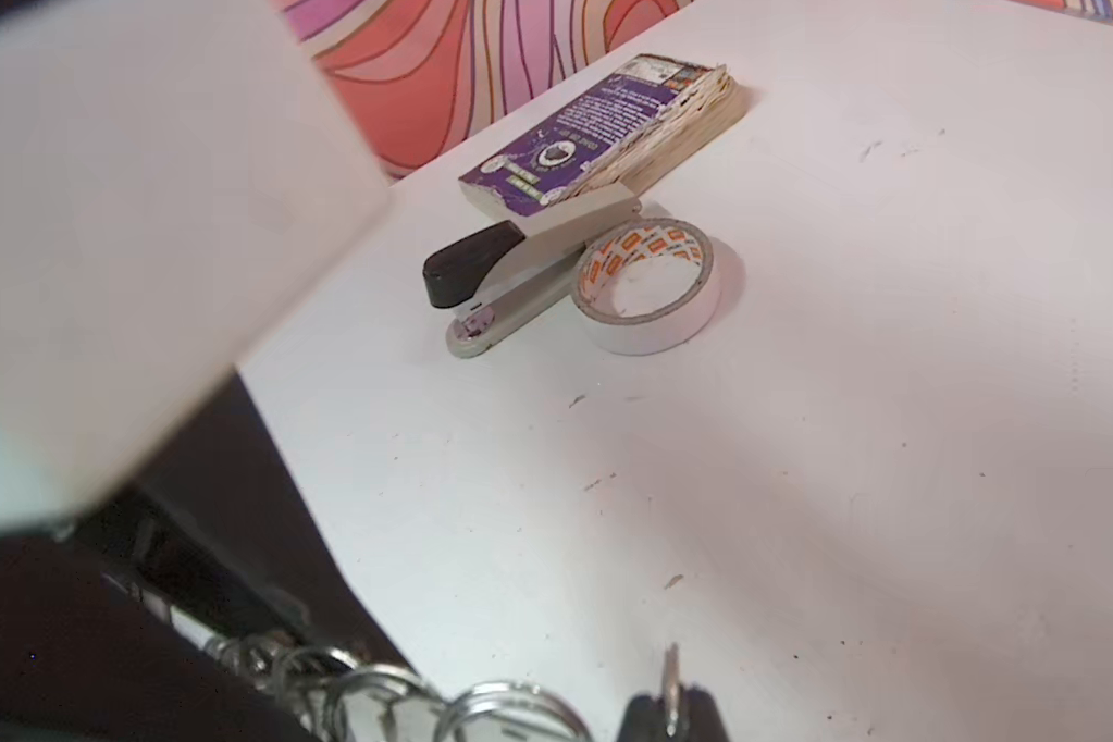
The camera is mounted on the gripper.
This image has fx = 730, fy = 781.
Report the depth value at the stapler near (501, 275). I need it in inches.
~17.8 inches.
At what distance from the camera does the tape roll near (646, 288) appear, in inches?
~17.8 inches.
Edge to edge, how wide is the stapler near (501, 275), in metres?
~0.055 metres.
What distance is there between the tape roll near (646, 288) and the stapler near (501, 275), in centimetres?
~9.0 centimetres.
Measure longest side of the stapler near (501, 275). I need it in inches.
~5.4 inches.
